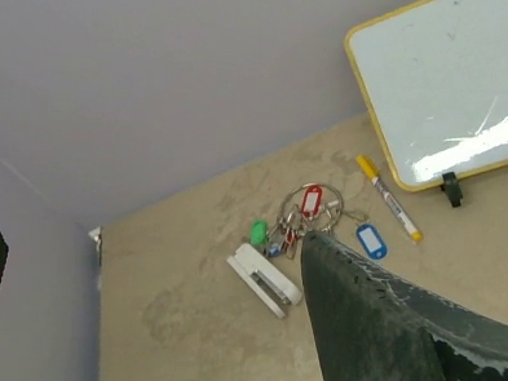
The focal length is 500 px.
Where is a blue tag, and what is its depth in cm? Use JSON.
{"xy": [372, 242], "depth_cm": 58.7}
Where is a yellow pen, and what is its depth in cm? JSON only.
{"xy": [389, 200], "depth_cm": 61.2}
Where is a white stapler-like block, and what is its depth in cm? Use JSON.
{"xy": [264, 279], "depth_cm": 61.4}
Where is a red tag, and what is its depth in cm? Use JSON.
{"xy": [310, 200], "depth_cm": 67.1}
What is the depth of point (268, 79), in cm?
66.4
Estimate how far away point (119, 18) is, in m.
0.580
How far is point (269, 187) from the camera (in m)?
0.717
